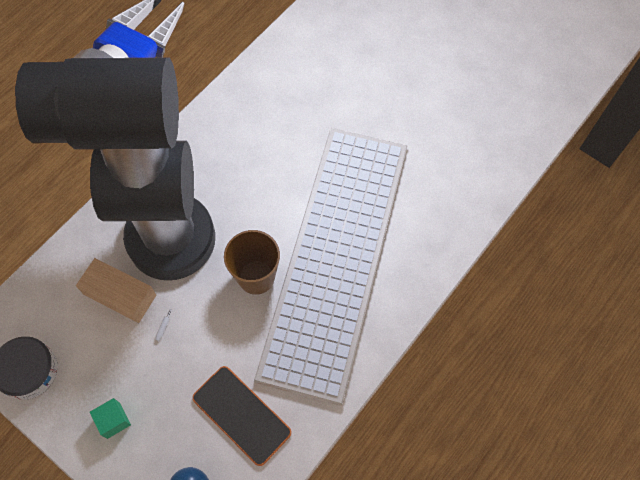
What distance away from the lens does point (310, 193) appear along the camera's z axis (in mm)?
1171

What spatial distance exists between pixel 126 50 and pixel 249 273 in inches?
14.41

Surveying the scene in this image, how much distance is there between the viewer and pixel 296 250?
1118 millimetres

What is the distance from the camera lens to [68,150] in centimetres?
210.5

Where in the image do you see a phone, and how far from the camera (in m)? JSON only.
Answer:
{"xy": [242, 415], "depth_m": 1.026}

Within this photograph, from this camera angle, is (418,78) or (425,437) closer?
(418,78)

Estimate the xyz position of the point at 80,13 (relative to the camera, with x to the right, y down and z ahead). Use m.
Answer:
(-0.751, -0.710, 2.296)

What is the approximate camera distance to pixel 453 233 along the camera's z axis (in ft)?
3.759

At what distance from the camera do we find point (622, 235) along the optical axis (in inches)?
79.28

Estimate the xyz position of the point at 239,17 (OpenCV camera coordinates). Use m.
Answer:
(-0.252, -0.697, 2.294)

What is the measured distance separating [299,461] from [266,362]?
0.472 ft

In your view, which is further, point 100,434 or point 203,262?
point 203,262

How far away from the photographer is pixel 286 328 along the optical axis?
1.068 metres

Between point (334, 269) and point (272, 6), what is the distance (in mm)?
1450

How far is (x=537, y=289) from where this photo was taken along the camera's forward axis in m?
1.951

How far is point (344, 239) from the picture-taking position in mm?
1122

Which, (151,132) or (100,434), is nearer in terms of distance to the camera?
(151,132)

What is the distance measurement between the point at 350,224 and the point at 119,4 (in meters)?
1.539

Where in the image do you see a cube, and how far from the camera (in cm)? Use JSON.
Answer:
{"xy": [110, 418], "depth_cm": 99.6}
